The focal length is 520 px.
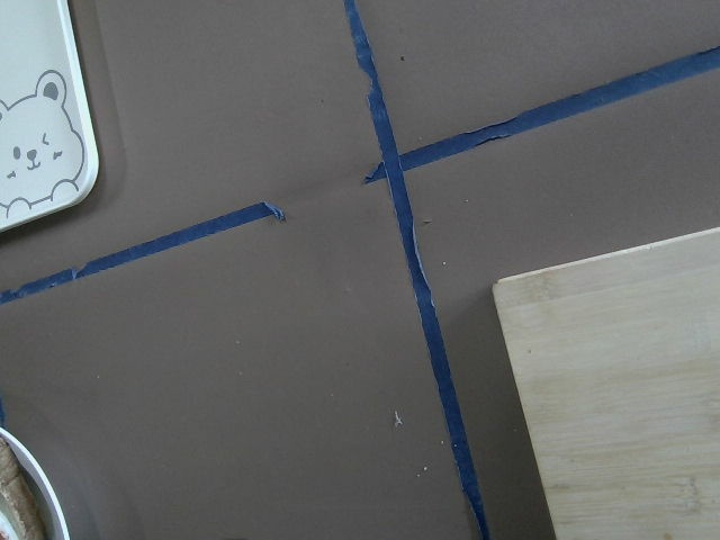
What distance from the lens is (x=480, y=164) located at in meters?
0.290

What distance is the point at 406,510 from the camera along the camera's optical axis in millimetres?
316

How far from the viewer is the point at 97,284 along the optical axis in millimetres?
401

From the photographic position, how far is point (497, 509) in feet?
0.967

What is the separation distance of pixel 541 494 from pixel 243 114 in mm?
294

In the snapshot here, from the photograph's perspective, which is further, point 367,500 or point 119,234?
point 119,234

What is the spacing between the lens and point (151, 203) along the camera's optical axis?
0.378 meters

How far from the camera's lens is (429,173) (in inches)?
11.85

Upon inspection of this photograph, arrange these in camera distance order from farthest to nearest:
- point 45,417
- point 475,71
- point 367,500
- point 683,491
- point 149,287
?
point 45,417, point 149,287, point 367,500, point 475,71, point 683,491

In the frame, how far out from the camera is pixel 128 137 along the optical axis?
38.2cm

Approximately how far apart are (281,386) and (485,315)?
0.143 meters

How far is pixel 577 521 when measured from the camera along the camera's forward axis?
0.867 ft

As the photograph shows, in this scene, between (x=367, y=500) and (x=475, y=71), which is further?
(x=367, y=500)

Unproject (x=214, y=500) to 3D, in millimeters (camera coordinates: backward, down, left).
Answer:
(-369, 165, 104)

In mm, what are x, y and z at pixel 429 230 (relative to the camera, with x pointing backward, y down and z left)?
(-303, -22, -39)

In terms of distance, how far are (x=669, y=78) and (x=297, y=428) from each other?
0.953ft

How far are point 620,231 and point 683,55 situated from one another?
0.089 meters

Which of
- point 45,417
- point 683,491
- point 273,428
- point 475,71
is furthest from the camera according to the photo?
point 45,417

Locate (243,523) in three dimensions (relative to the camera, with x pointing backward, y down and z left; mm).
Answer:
(-361, 177, 82)

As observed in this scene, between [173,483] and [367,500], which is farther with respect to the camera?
[173,483]

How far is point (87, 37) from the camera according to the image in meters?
0.394

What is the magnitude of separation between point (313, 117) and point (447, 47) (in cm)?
9.0

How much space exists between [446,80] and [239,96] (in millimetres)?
139
